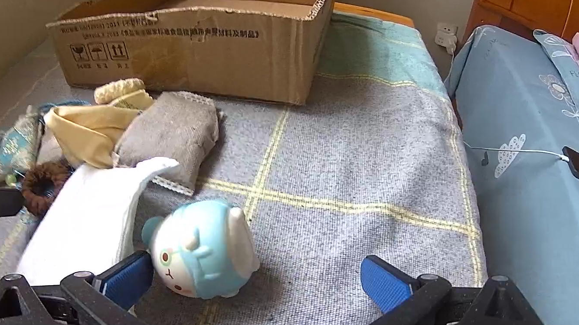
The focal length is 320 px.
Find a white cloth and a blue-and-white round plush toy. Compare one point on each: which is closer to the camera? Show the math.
White cloth: pixel (84, 232), depth ≈ 15.1 cm
Blue-and-white round plush toy: pixel (202, 246), depth ≈ 11.0 cm
Depths: 11.0 < 15.1
Closer: blue-and-white round plush toy
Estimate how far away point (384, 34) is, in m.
0.37
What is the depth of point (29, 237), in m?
0.18
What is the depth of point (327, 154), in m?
0.22
